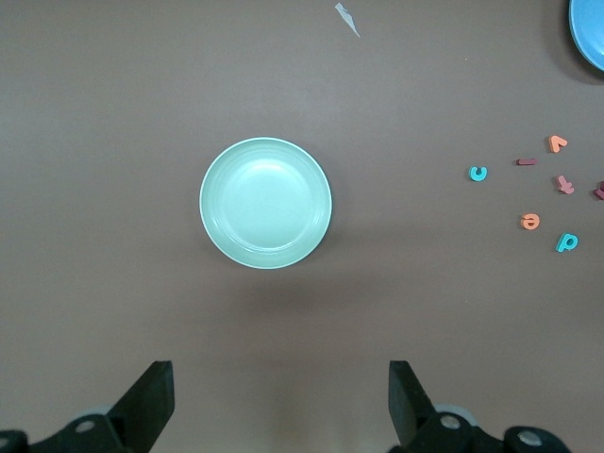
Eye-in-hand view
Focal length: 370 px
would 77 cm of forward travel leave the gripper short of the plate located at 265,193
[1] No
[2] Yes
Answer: 1
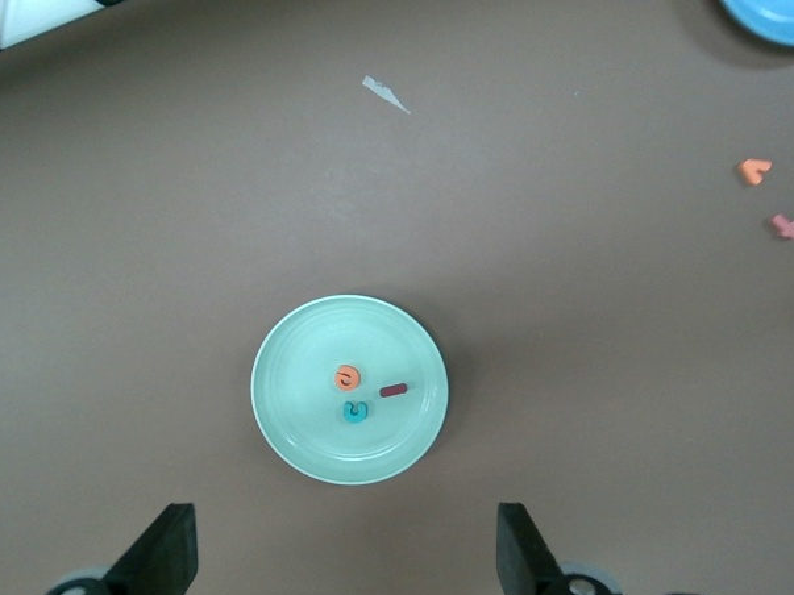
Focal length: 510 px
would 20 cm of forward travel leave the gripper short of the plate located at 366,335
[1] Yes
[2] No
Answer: 1
